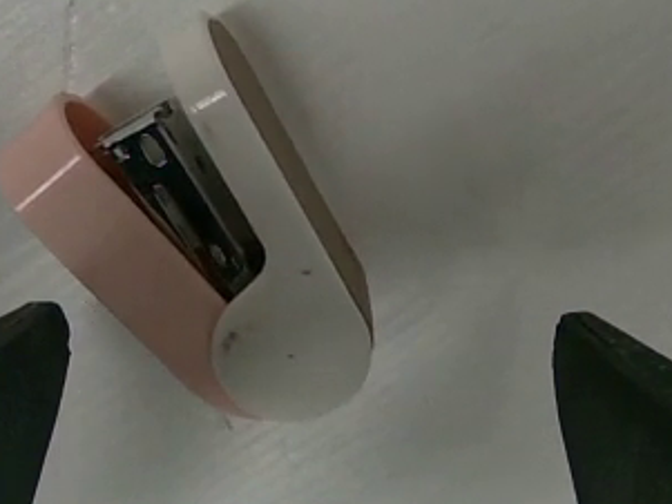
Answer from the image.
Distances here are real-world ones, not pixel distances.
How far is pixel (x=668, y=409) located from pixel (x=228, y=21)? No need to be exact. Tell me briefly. The distance from pixel (x=668, y=409) to pixel (x=228, y=21) is 0.09 metres.
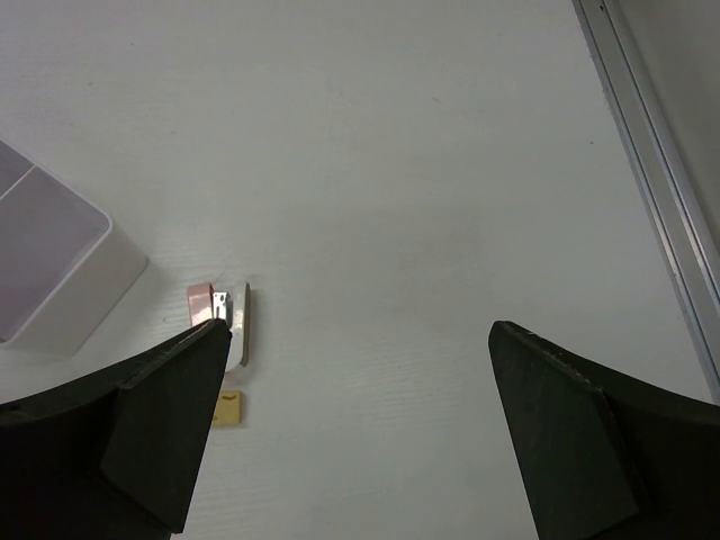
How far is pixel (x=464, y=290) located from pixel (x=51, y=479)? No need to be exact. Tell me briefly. The distance from pixel (x=464, y=290) to pixel (x=51, y=479) is 0.31 metres.
